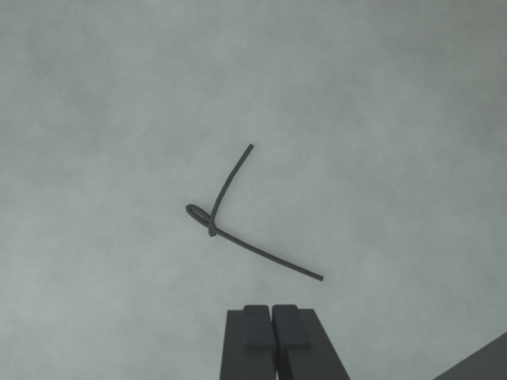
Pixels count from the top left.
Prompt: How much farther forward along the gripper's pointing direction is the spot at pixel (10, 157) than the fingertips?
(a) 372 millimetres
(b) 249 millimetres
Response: (b) 249 millimetres

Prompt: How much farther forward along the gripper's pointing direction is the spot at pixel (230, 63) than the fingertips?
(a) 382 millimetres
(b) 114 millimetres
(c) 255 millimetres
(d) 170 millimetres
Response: (c) 255 millimetres

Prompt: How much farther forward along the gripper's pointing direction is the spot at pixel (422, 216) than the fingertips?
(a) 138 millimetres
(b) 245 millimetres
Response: (b) 245 millimetres

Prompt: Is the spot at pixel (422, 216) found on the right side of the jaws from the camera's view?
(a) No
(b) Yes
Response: (b) Yes

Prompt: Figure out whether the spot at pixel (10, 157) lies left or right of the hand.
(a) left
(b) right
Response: (a) left

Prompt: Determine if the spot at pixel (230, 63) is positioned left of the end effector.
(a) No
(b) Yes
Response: (b) Yes

